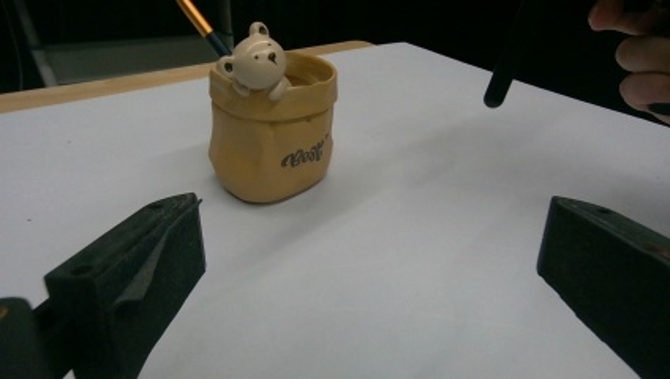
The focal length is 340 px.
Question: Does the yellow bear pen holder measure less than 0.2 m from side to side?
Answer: Yes.

